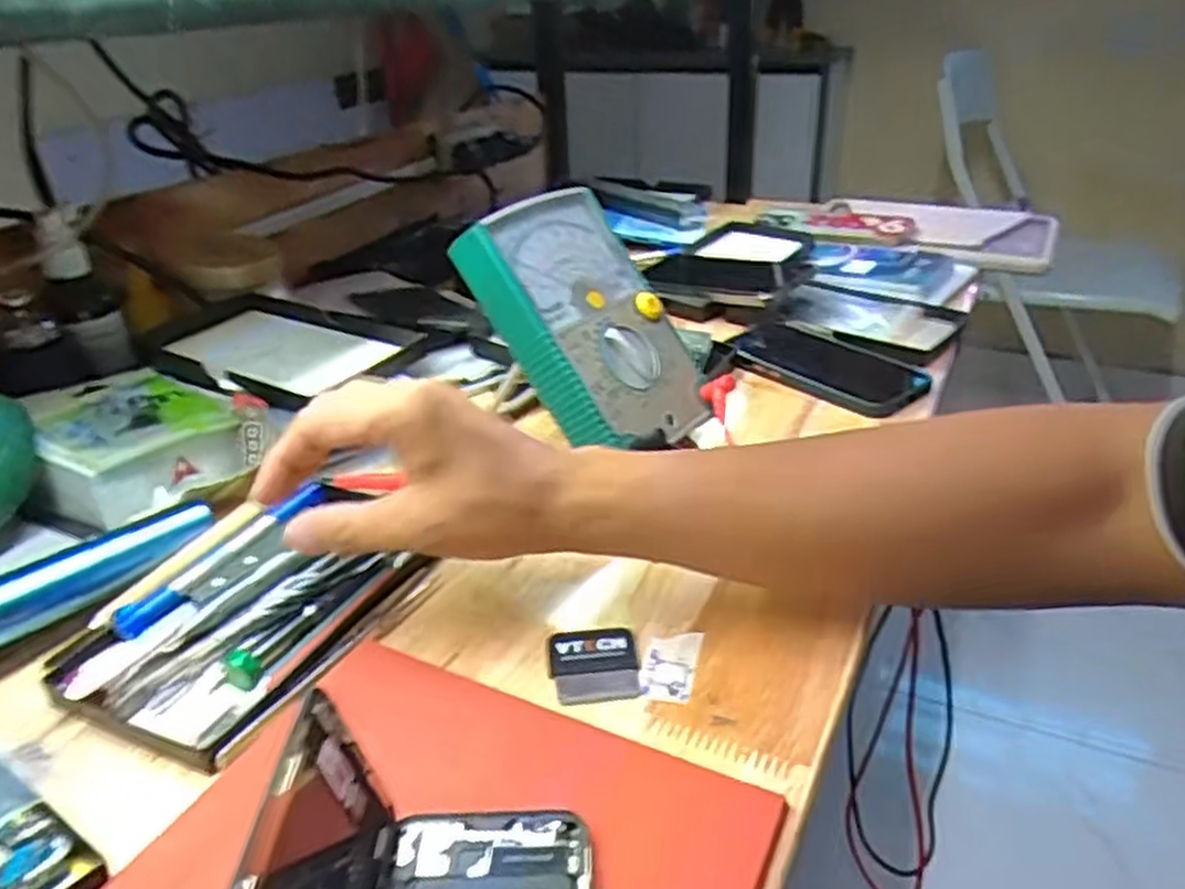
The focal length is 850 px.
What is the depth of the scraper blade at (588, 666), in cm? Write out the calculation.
Edge pixels: (548, 666), (640, 666)
True span ≈ 4.1 cm
Apparent span = 640 − 548 = 92 px
Distance from the camera = focal length × true span / apparent span = 850 × 4.1 / 92 = 37.9 cm
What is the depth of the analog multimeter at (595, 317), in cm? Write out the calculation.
Edge pixels: (516, 202), (668, 444)
True span ≈ 17.1 cm
Apparent span = √((668 − 516)² + (444 − 202)²) = 286 px
Distance from the camera = focal length × true span / apparent span = 850 × 17.1 / 286 = 50.8 cm
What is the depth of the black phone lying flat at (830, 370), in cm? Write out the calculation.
Edge pixels: (733, 337), (915, 400)
True span ≈ 14.3 cm
Apparent span = √((915 − 733)² + (400 − 337)²) = 193 px
Distance from the camera = focal length × true span / apparent span = 850 × 14.3 / 193 = 63.0 cm
